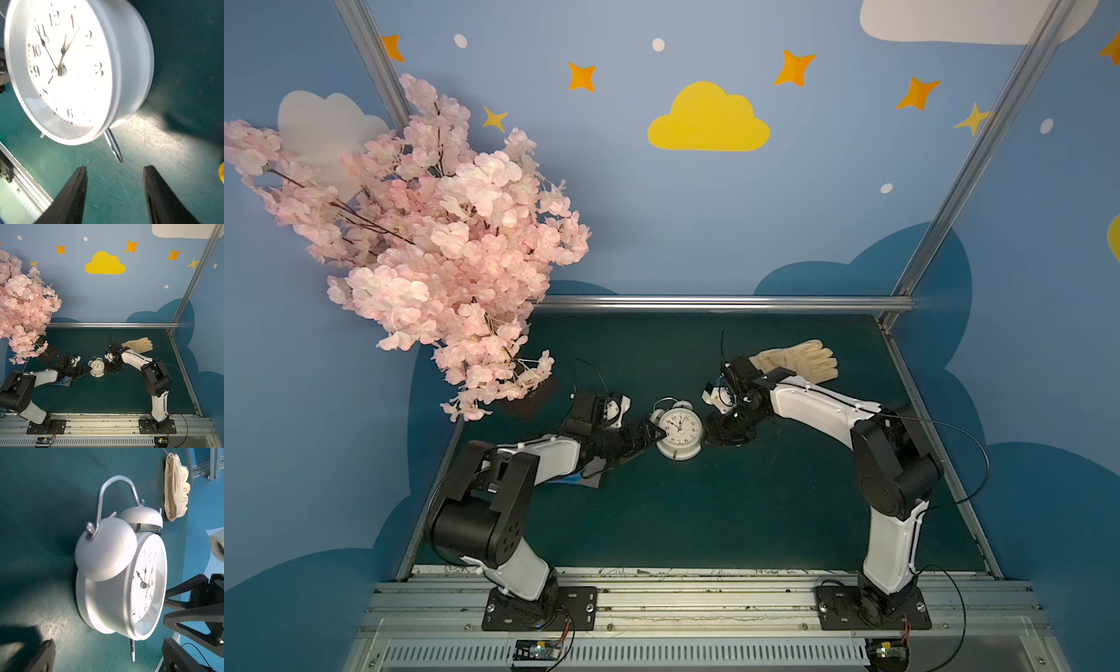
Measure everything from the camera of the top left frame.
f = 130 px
Operator: sideways and vertical correction to aim the gripper at the alarm at x=71, y=68? Reply in plain English.
Robot: That's 0.029 m left and 0.067 m up.
Operator: How far in the gripper's pointing direction does the alarm at x=71, y=68 lie beyond the fingertips? Reply in plain English.
Robot: Around 0.027 m to go.
